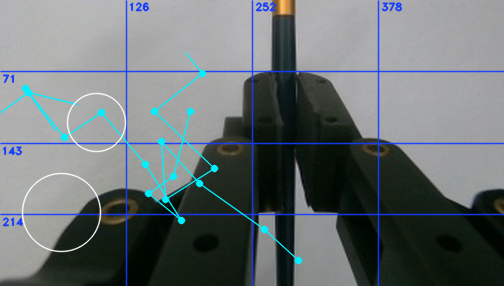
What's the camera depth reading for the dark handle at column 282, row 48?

10 cm

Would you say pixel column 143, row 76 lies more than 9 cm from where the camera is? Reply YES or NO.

YES

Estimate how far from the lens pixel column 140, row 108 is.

19 cm

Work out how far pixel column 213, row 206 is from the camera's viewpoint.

6 cm

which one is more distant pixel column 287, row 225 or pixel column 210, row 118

pixel column 210, row 118

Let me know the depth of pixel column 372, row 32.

22 cm

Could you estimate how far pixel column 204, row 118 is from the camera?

19 cm

